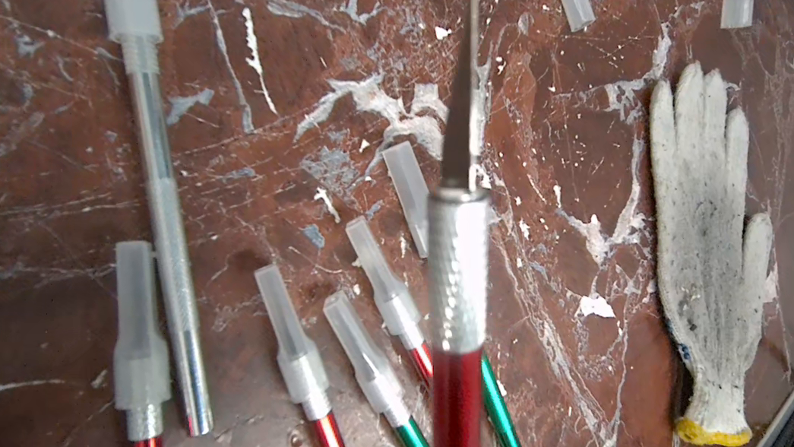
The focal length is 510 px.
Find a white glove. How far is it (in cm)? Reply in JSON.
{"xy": [713, 252], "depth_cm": 32.7}
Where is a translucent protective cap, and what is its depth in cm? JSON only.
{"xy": [369, 360], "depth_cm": 17.1}
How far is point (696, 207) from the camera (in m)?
0.318
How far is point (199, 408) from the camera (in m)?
0.142
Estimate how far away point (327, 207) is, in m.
0.177
